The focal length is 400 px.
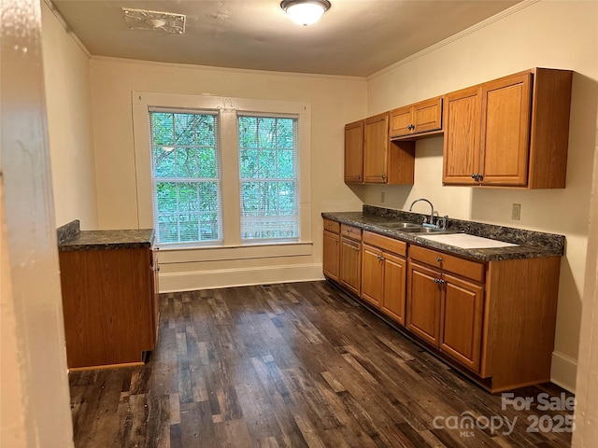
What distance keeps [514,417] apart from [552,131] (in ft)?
5.65

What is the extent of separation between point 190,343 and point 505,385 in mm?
2325

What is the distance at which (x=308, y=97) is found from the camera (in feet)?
16.1

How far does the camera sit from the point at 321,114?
498 cm

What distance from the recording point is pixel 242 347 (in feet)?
10.3

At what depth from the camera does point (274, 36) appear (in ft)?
11.5

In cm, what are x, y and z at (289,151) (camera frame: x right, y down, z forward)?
(-12, -92, 502)

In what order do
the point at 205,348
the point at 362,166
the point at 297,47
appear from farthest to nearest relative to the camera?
the point at 362,166
the point at 297,47
the point at 205,348

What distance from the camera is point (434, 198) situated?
3.81m

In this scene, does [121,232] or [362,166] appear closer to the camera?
[121,232]

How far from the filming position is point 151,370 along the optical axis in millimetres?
2791

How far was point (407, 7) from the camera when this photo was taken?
2.87 metres

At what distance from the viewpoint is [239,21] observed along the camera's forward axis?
10.3ft

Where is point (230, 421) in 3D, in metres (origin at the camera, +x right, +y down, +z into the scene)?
(-0.38, 1.10, 2.20)

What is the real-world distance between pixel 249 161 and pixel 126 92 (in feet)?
4.98

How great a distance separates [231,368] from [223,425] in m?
0.66

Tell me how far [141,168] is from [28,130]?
430 cm

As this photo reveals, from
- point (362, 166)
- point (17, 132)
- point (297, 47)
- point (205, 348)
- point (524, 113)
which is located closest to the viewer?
point (17, 132)

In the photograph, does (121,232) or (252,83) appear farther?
(252,83)

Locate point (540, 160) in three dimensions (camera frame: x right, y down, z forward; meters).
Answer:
(1.49, -0.40, 2.44)

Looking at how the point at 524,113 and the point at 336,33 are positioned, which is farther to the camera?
the point at 336,33

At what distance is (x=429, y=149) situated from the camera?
3873 millimetres

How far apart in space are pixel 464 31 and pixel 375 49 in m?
0.86
